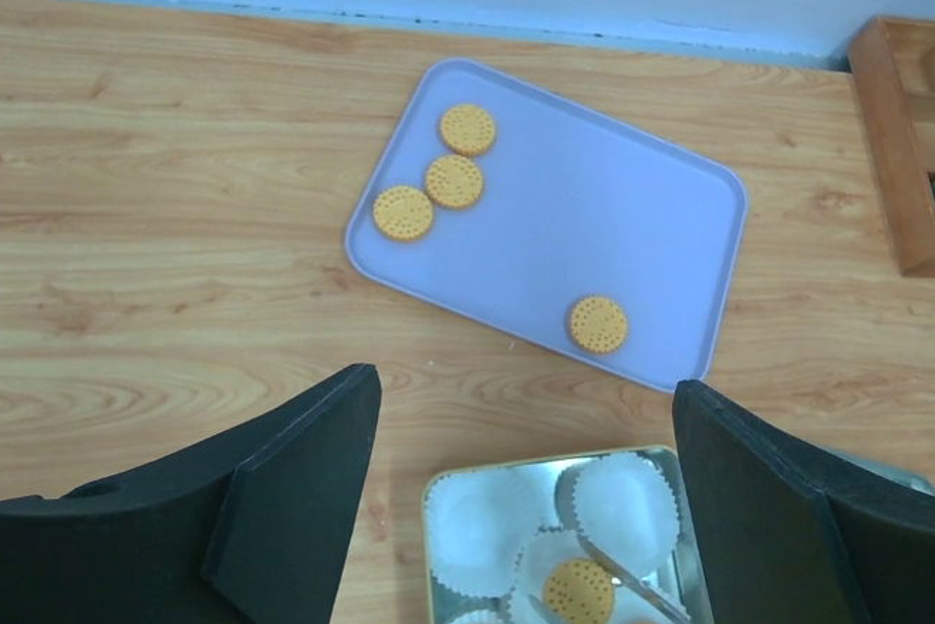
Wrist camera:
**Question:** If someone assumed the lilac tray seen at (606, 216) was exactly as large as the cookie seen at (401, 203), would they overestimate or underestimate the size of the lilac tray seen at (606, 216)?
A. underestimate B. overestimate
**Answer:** A

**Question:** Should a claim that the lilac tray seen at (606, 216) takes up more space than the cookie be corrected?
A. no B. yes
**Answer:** A

